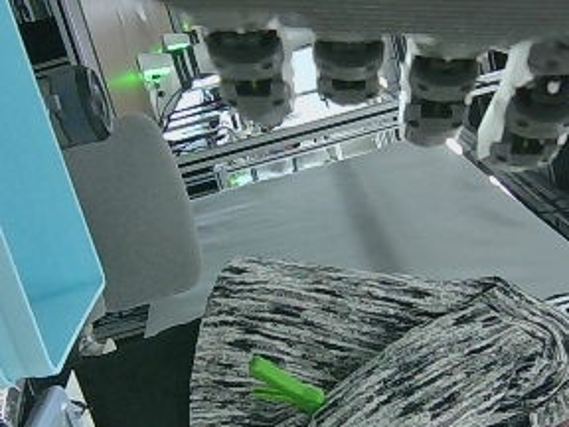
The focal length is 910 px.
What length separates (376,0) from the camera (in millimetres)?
90

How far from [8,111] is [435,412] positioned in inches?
41.89

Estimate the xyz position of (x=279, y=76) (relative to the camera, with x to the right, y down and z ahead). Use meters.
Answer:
(-0.001, -0.027, 0.185)

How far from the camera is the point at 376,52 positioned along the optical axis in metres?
0.179

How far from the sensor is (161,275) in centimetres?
180.0

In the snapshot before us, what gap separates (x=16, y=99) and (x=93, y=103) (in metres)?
0.109

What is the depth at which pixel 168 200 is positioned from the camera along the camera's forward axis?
5.923 feet

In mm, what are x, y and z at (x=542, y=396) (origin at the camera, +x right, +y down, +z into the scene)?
(483, 342, 1669)

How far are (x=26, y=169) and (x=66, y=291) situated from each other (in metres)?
0.112

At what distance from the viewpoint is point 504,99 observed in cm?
19.0

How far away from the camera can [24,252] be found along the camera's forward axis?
0.821m

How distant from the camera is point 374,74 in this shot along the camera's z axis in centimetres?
18.7

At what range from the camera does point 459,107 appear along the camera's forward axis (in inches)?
7.72

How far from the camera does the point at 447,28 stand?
0.093 meters

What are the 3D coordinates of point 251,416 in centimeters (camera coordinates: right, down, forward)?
(-6.1, 38.3, 171.6)
